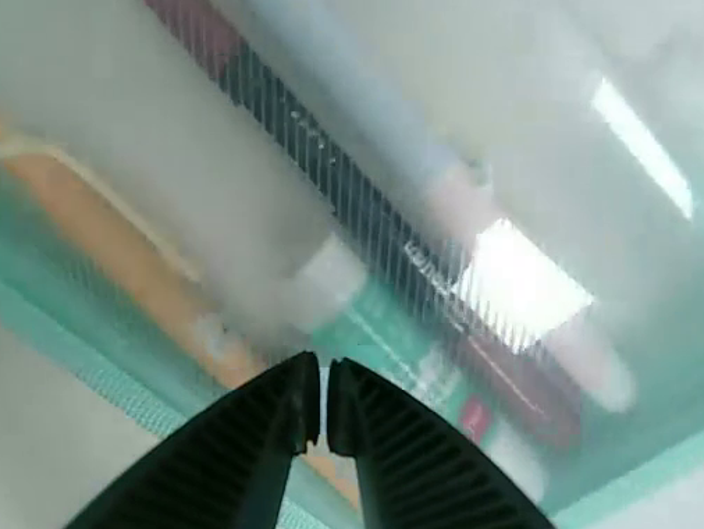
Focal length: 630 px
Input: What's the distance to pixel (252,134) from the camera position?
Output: 0.145 m
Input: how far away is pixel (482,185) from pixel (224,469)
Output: 0.089 m
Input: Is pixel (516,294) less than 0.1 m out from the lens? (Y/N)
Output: N
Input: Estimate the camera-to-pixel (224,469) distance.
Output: 0.096 m
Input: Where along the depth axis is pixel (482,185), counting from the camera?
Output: 0.149 m
